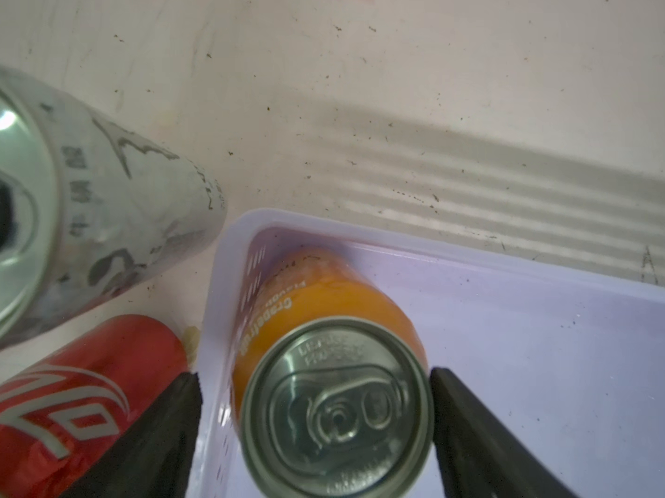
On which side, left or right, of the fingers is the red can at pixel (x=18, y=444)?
left
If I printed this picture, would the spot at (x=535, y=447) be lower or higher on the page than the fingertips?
lower
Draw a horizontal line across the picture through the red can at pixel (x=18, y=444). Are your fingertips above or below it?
above
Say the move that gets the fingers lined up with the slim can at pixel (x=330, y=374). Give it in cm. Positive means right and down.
[0.5, -0.9]
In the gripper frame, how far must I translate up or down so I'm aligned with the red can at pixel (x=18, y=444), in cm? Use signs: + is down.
1.1
